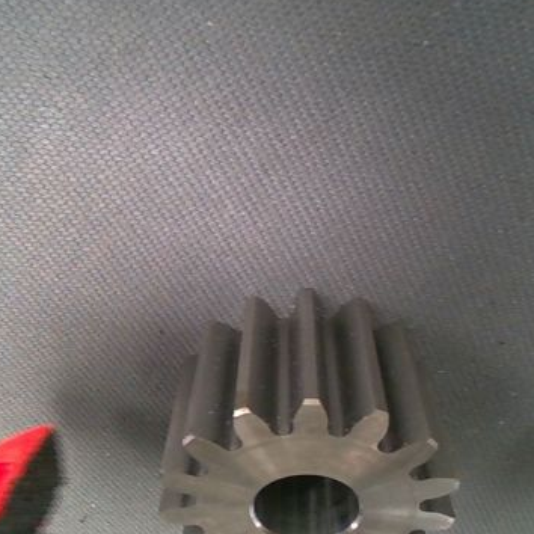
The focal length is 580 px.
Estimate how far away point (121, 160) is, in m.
0.08
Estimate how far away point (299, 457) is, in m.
0.08
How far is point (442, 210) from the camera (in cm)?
8.1
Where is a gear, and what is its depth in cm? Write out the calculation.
Position in the image: (302, 471)
Edge pixels: (170, 430), (438, 447)
Size in the image = √((438 - 170)² + (447 - 430)²) = 269 px
Physical size ≈ 3.9 cm
Distance = focal length · physical size / size in the image = 580 · 3.9 / 269 = 8.4 cm
